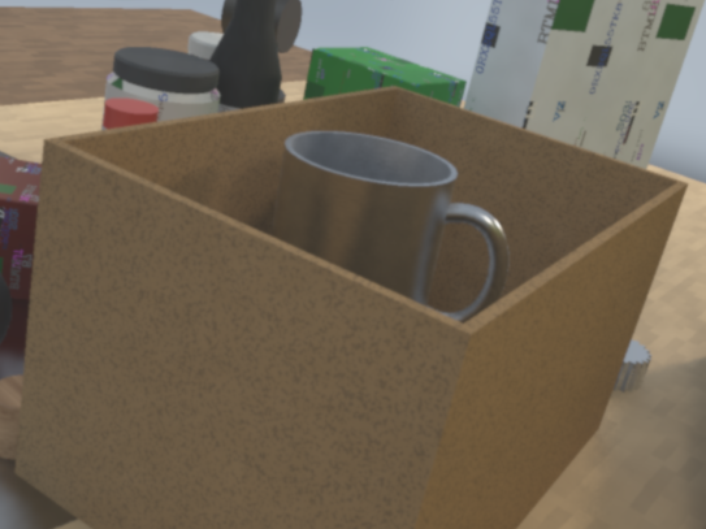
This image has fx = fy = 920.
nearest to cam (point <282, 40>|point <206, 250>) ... point <206, 250>
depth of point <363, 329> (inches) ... 12.3
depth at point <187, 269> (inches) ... 13.8
